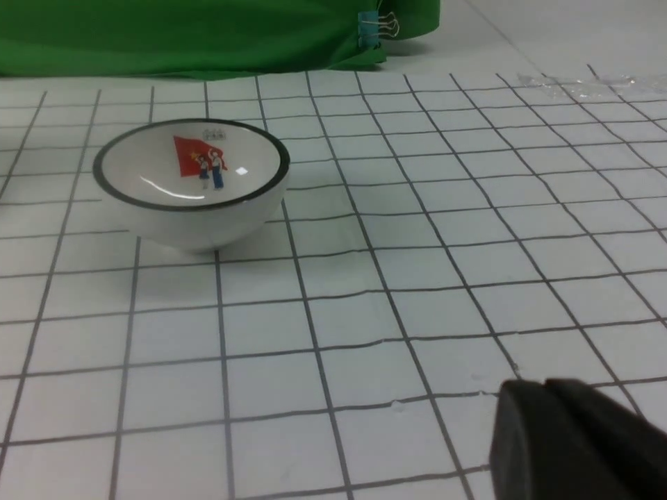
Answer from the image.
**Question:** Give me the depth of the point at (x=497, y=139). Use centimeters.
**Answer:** 51.9 centimeters

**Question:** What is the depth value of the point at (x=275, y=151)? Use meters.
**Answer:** 0.378 meters

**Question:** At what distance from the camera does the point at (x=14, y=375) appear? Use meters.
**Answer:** 0.290 meters

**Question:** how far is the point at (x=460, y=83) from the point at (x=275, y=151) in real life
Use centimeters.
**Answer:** 29.1 centimeters

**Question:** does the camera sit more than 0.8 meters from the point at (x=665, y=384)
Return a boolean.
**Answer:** False

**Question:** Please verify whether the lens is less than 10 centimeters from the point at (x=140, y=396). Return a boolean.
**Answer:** False

